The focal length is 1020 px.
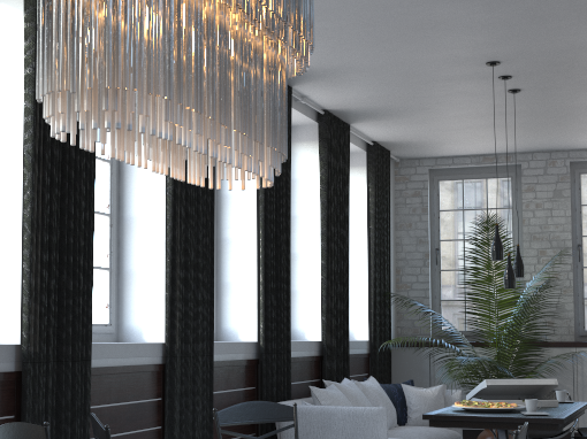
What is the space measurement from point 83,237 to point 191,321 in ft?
4.51

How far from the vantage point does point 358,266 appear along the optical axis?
424 inches

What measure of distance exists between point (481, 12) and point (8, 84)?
311 centimetres

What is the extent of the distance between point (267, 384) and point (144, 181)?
6.70ft

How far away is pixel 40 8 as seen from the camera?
2208 millimetres

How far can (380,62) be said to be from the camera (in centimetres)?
778

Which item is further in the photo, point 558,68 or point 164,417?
point 558,68

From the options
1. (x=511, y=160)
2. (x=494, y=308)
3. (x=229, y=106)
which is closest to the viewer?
(x=229, y=106)

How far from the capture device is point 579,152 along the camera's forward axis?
11503 millimetres

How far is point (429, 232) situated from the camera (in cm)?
1188

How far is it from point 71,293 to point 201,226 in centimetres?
170

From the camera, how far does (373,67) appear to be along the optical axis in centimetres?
791

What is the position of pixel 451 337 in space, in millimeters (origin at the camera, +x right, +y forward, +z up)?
(1618, 10566, -1214)

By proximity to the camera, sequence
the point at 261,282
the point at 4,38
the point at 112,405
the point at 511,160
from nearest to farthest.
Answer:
1. the point at 4,38
2. the point at 112,405
3. the point at 261,282
4. the point at 511,160

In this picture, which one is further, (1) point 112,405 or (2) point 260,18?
(1) point 112,405

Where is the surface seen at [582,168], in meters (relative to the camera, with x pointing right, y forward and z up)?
(3.19, 11.58, 0.56)

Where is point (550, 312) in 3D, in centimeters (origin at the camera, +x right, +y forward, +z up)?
(281, 1138, -102)

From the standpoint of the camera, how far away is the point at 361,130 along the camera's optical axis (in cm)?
1029

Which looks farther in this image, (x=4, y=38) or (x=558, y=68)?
(x=558, y=68)

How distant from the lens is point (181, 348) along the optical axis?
6.41 m

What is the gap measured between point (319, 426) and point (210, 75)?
504 cm

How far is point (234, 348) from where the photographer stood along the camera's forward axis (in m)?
7.34

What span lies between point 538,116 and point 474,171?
2.14 metres
